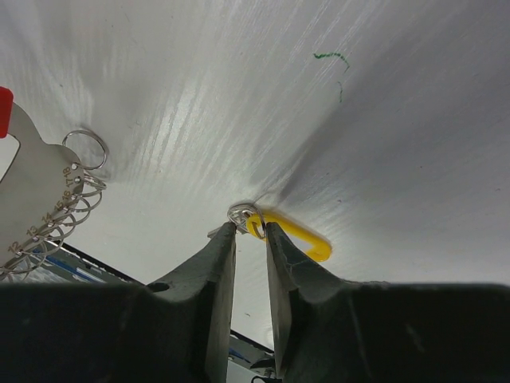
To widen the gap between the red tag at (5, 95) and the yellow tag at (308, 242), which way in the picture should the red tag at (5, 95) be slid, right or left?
left
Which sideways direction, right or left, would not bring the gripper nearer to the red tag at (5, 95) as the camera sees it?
right
